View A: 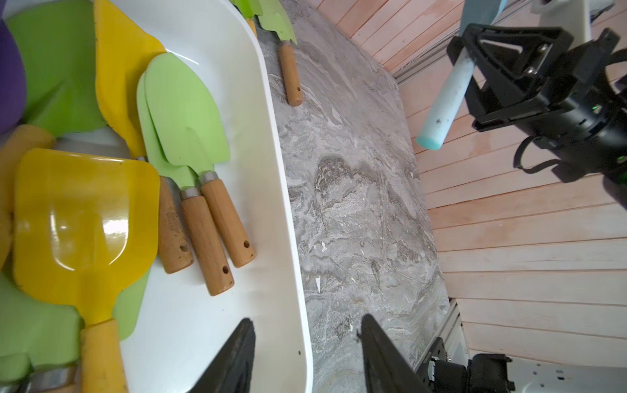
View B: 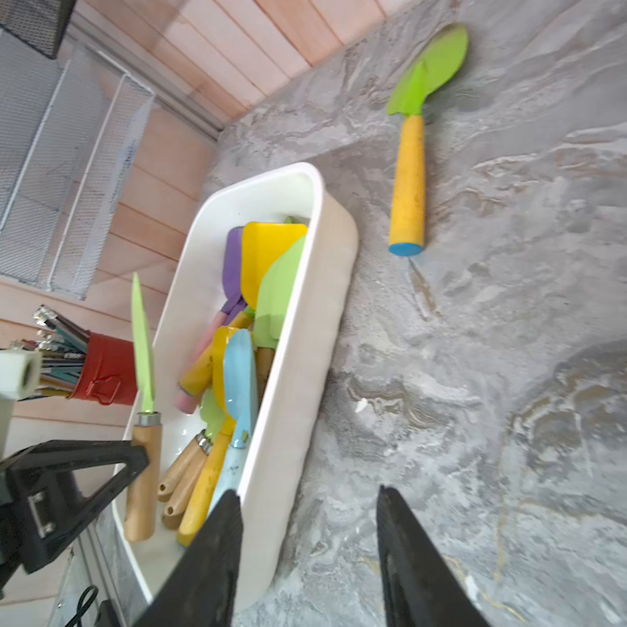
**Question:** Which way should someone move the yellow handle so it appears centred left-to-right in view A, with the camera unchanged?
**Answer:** right

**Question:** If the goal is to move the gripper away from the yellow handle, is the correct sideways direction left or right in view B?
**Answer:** left

